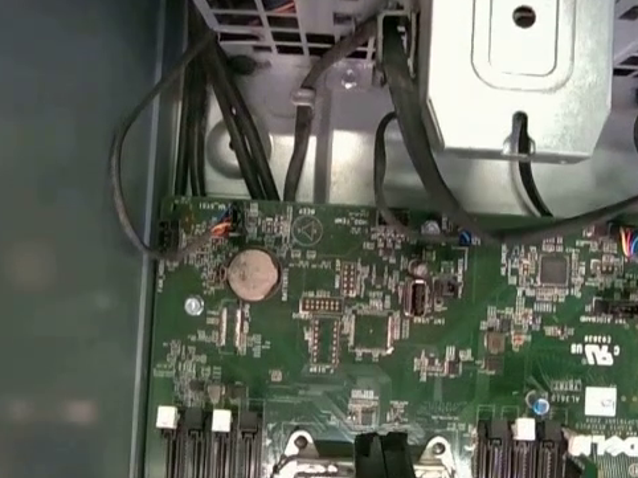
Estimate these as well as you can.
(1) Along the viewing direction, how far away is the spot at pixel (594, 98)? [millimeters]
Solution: Approx. 131 mm
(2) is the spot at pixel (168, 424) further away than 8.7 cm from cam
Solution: Yes
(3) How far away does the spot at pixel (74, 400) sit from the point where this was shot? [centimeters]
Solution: Approx. 16.2 cm
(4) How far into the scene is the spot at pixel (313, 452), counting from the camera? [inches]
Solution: Approx. 8.3 in
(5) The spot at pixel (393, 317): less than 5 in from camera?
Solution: No
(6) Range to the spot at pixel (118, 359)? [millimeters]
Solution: Approx. 193 mm
